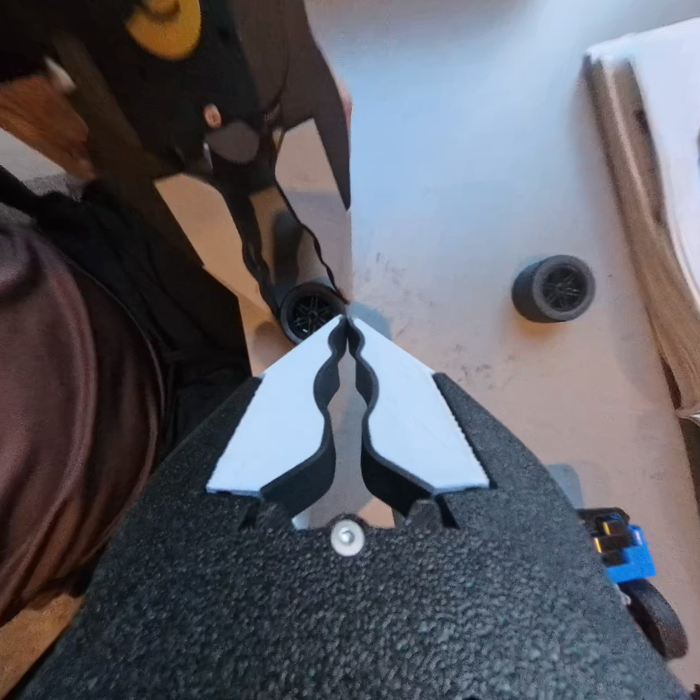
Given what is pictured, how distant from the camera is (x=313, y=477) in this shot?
0.227ft

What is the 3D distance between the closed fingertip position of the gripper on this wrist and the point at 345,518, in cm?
12.4

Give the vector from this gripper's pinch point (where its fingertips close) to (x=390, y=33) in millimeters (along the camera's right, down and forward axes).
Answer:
(28, -201, 47)

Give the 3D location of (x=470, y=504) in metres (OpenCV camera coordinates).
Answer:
(0.025, 0.032, 0.061)

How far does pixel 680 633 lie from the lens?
0.156 m

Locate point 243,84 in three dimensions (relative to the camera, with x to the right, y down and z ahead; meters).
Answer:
(-0.039, -0.097, 0.108)

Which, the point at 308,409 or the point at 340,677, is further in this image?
the point at 308,409

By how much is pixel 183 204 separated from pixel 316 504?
198mm

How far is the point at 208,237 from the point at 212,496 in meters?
0.125

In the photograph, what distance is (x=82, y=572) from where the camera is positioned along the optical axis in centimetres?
27.8

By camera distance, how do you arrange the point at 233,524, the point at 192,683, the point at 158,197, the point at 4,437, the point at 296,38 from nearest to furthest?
the point at 192,683 < the point at 233,524 < the point at 296,38 < the point at 158,197 < the point at 4,437

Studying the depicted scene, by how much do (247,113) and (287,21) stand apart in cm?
3.1

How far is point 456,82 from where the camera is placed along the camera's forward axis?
203 mm

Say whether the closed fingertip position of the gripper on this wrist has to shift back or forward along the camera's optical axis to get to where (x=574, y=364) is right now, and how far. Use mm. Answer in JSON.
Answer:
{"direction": "forward", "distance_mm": 60}

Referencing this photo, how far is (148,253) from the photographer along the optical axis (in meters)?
0.292

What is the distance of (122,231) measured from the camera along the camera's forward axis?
0.950 feet

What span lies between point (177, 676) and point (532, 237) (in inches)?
10.20

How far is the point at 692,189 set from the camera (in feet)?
0.617

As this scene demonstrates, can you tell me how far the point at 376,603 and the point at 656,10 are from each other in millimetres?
381

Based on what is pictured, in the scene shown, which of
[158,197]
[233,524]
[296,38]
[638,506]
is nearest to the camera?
[233,524]

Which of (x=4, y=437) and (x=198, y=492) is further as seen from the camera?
(x=4, y=437)

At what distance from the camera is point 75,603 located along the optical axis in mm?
851

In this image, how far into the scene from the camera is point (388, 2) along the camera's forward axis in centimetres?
19.9

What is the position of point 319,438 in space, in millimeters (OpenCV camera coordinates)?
(-8, 22, 74)

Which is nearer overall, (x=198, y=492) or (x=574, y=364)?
(x=198, y=492)

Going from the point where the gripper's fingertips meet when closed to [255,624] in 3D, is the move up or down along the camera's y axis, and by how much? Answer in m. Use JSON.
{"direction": "down", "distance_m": 0.053}

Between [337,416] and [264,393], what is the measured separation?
12.5 cm
